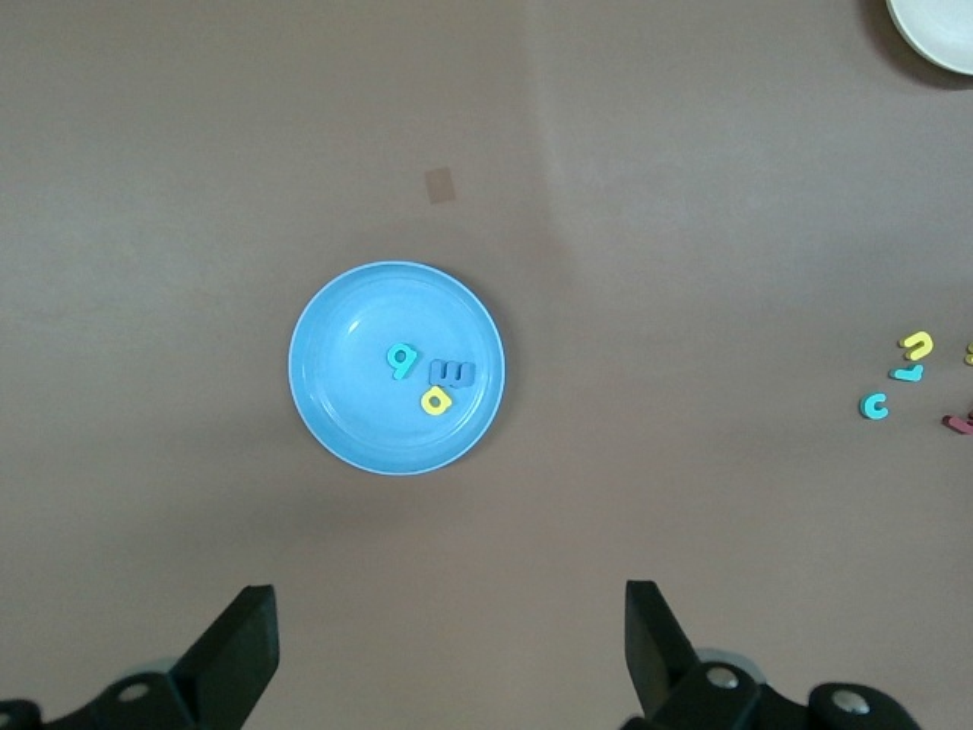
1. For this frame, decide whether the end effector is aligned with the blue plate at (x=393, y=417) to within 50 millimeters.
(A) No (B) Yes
(A)
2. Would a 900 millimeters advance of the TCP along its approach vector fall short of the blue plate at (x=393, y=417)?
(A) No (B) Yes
(A)
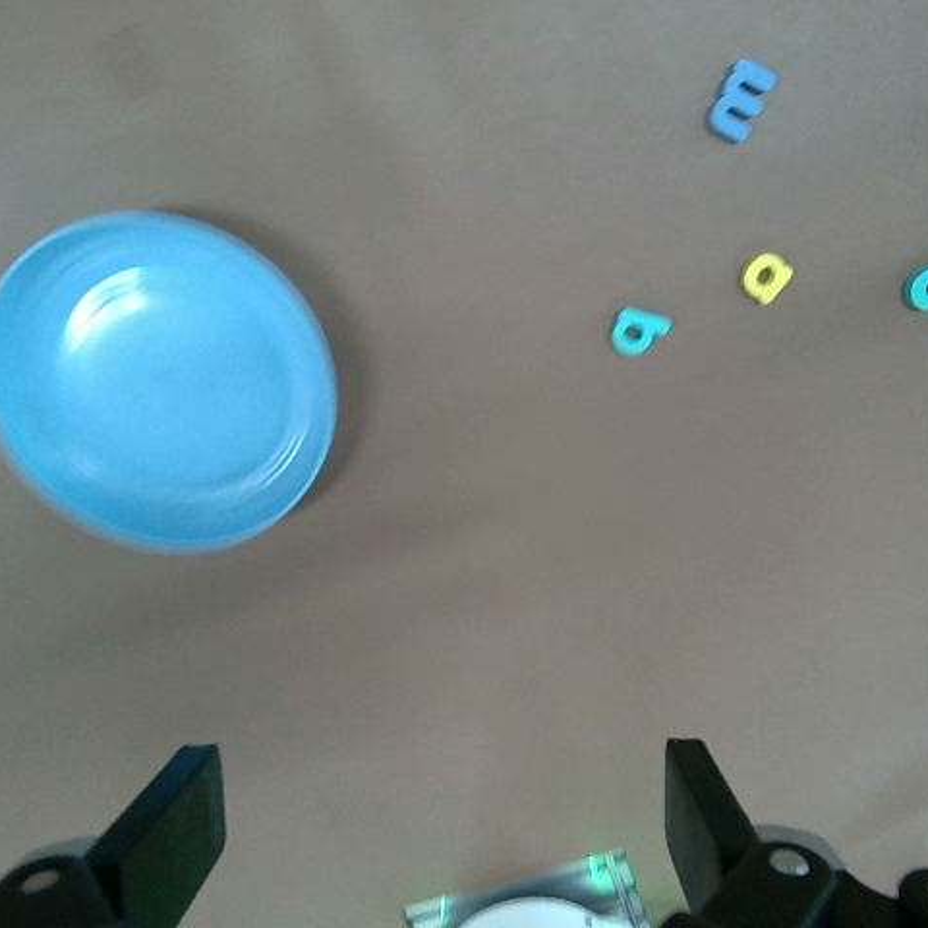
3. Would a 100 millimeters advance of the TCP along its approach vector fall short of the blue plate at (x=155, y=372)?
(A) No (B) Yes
(B)
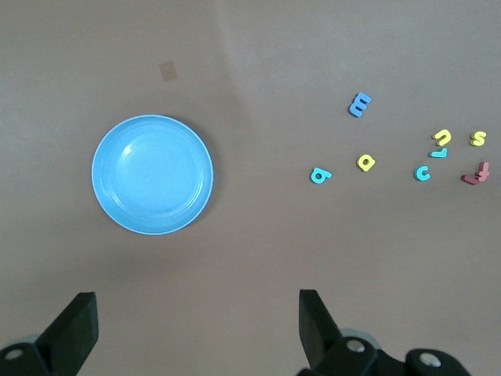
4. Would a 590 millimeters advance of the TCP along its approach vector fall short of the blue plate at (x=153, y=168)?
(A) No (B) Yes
(A)
